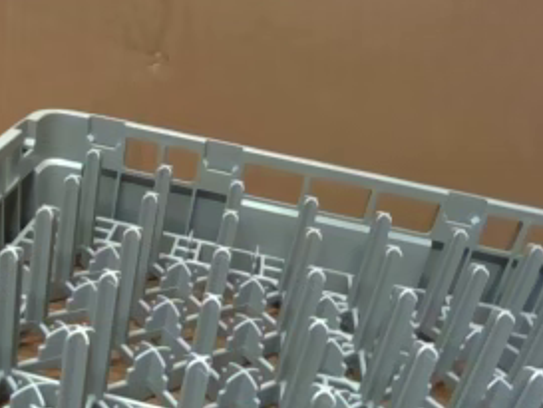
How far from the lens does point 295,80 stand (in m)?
0.57

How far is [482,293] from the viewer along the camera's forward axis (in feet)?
1.73

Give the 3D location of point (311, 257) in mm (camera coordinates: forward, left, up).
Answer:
(481, -27, -39)

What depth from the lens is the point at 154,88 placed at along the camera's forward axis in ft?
1.91

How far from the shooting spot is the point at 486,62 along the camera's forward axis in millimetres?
554

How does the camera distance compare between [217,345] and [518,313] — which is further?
[518,313]

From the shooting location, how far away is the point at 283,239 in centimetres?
51.5

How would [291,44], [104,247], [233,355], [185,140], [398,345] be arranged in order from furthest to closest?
[291,44]
[185,140]
[104,247]
[233,355]
[398,345]

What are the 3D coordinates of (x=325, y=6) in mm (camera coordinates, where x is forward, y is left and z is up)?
(549, -42, 162)

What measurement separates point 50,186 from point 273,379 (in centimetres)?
22.7

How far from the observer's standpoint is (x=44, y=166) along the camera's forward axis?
0.48 m

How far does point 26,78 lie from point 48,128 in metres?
0.14

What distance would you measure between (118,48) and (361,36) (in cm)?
21.1

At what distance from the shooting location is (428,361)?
0.32m

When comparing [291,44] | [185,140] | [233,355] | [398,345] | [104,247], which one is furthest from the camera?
[291,44]

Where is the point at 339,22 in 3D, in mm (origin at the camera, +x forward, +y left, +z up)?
(552, -53, 150)

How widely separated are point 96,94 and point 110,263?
213mm

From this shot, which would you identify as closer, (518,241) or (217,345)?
(217,345)

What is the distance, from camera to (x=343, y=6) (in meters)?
0.55

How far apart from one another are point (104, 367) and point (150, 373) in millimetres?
30

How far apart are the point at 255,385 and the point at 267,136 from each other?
27.7cm

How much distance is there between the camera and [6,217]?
0.43 meters

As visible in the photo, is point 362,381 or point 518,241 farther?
point 518,241
